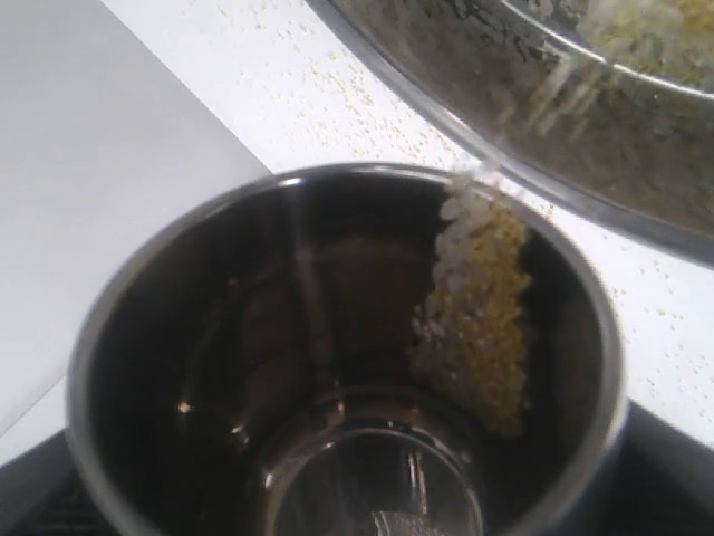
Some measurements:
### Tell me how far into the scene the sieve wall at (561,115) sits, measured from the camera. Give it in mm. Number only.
135

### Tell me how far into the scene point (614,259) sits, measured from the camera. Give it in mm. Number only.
229

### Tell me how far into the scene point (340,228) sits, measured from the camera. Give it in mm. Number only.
110

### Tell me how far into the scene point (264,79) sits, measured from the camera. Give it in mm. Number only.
342

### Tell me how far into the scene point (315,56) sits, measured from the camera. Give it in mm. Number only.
275

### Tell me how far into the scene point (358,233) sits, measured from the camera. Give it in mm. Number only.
110

